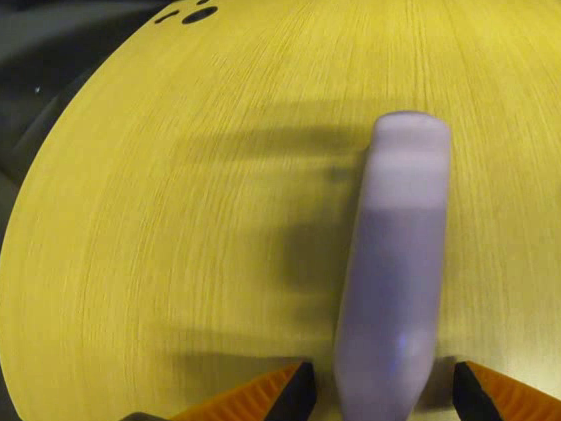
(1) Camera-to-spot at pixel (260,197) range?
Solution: 8.0 inches
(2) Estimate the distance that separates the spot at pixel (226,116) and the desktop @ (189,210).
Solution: 3.6 inches
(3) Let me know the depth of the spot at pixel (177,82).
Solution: 11.7 inches
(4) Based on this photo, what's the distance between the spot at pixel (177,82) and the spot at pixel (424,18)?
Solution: 10.6 inches
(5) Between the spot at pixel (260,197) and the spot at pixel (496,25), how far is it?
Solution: 12.8 inches
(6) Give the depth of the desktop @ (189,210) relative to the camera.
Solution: 8.4 inches
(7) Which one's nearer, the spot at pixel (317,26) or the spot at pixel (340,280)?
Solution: The spot at pixel (340,280)
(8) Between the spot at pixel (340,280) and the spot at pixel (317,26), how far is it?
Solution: 11.5 inches
